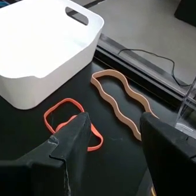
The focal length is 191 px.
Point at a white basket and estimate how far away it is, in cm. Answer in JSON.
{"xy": [31, 41], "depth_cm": 35.2}
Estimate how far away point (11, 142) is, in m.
0.248
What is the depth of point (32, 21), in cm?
34.3
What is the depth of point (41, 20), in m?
0.356
